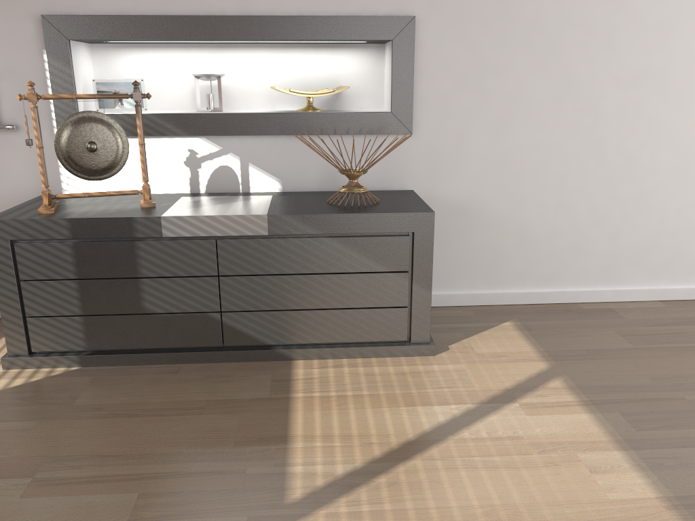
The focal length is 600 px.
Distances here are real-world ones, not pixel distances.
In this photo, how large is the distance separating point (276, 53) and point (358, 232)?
3.67 feet

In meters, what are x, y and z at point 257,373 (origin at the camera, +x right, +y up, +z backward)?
(-0.35, -0.44, -2.36)

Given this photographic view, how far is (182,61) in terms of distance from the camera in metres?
2.89

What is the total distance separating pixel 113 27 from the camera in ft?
8.46

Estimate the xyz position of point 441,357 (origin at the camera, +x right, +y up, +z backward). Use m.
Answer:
(0.39, -0.40, -2.49)

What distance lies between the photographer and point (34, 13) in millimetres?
2560

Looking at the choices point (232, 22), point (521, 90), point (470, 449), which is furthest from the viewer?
point (521, 90)

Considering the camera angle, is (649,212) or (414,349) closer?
(414,349)

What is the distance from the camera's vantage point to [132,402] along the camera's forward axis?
7.03 feet

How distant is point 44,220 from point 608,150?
2.50 metres

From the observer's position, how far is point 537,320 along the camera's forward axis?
113 inches

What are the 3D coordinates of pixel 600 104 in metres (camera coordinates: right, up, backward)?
(1.19, 0.73, -2.83)

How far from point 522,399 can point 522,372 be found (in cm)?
22

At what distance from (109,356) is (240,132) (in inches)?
44.2

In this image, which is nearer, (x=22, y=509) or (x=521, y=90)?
(x=22, y=509)

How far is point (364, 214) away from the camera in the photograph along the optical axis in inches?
91.7

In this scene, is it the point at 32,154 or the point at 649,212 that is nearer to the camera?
the point at 32,154

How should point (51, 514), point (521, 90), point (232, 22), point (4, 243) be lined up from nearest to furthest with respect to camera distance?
point (51, 514)
point (4, 243)
point (232, 22)
point (521, 90)

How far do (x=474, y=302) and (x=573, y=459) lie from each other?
51.1 inches

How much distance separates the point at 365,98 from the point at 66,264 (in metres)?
1.59

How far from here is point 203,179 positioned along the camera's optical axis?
2.81 m

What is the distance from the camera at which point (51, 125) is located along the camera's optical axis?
269cm

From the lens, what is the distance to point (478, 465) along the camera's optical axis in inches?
70.3
